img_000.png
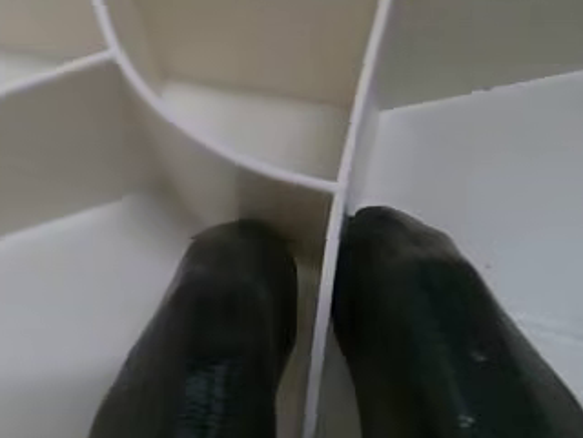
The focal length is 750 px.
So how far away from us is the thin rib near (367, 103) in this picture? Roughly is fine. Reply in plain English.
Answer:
From the viewpoint of this photo, the thin rib near (367, 103) is 104mm away.
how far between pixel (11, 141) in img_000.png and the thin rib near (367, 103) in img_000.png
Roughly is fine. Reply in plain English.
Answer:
The estimated distance from the thin rib near (367, 103) in img_000.png to pixel (11, 141) in img_000.png is 52mm.
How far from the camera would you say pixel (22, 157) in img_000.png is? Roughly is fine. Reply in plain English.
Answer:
Measured from the camera, pixel (22, 157) in img_000.png is 107mm away.
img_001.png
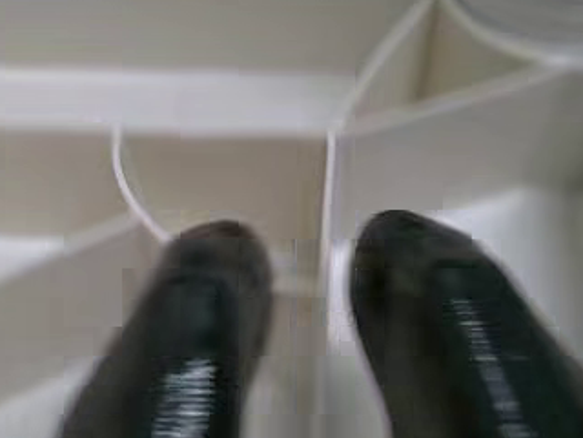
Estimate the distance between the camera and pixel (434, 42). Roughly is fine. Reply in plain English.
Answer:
Relative to the camera, pixel (434, 42) sits at a depth of 169mm.
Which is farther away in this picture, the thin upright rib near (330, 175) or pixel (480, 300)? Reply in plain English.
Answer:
Of the thin upright rib near (330, 175) and pixel (480, 300), the camera is farther from the thin upright rib near (330, 175).
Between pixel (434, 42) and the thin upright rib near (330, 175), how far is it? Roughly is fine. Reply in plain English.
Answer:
From the thin upright rib near (330, 175) to pixel (434, 42) it is 56mm.
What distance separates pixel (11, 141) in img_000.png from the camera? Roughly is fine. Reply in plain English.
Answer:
From where the picture was taken, pixel (11, 141) in img_000.png is about 104mm away.
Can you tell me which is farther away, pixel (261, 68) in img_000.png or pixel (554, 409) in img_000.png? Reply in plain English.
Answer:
Ranking pixel (261, 68) in img_000.png and pixel (554, 409) in img_000.png by depth, the farther comes out as pixel (261, 68) in img_000.png.
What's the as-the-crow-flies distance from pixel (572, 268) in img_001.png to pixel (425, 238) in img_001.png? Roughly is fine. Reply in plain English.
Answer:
Pixel (572, 268) in img_001.png and pixel (425, 238) in img_001.png sit about 76mm from each other.
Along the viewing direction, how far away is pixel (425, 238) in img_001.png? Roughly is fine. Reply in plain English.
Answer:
The distance between the lens and pixel (425, 238) in img_001.png is 85mm.
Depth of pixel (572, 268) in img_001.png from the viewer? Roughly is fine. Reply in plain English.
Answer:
Pixel (572, 268) in img_001.png is at a depth of 149mm.
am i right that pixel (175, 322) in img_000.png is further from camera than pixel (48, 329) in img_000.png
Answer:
No
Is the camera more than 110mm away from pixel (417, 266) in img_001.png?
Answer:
No
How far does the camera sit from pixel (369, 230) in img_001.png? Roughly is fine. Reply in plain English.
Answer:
The distance from the camera to pixel (369, 230) in img_001.png comes out to 97mm.
